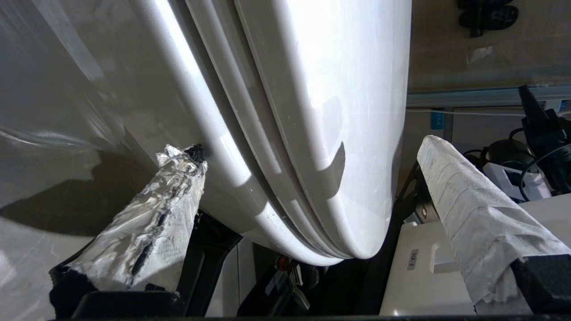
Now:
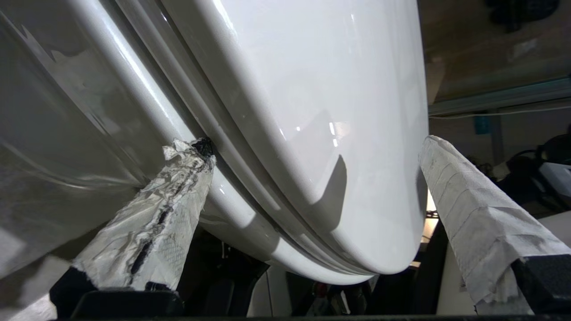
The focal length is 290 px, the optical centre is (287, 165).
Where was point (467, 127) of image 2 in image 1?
[424, 121]
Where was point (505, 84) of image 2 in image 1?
[462, 86]
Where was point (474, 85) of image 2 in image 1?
[435, 83]
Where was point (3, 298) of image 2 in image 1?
out of view
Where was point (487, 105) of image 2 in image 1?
[444, 103]
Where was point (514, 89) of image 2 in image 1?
[469, 92]
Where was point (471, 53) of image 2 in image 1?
[437, 51]
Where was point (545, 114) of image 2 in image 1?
[490, 118]
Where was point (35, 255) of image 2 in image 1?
out of view
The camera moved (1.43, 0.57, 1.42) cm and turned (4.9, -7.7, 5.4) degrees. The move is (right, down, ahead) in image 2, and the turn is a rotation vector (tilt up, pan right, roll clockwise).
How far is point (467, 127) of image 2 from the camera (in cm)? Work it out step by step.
In image 1: (424, 121)
Lens distortion: small
With the camera's turn undone = (424, 121) rotated by (-4.9, 7.7, -5.4) degrees = (469, 128)
Disparity in x = 469 − 467 = 2 px, too small to triangulate
Depth ≈ 109.3 cm
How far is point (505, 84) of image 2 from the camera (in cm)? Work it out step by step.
In image 1: (462, 86)
Lens distortion: small
With the camera's turn undone = (462, 86) rotated by (-4.9, 7.7, -5.4) degrees = (507, 87)
Disparity in y = 87 − 84 = 3 px, too small to triangulate
Depth ≈ 105.4 cm
